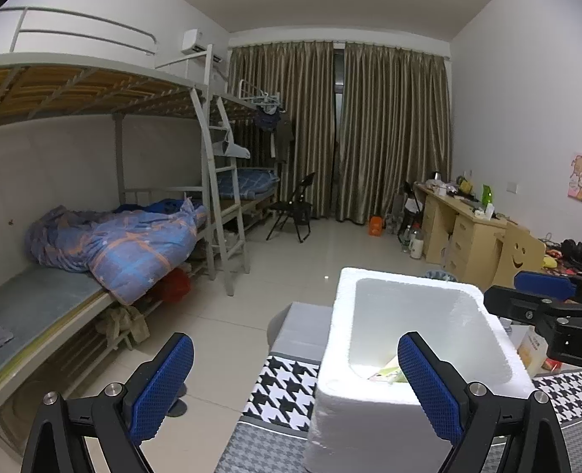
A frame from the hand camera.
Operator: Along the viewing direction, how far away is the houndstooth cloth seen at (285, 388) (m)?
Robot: It's about 0.308 m away.
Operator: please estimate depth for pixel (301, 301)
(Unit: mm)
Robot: Depth: 1831 mm.
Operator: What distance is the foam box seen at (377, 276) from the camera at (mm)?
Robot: Roughly 277 mm from the viewpoint.
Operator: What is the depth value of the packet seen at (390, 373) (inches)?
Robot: It's about 10.5 in away.
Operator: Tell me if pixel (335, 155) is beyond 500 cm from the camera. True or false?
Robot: false
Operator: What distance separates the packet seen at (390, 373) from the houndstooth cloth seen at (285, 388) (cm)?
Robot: It's about 14.1 cm.
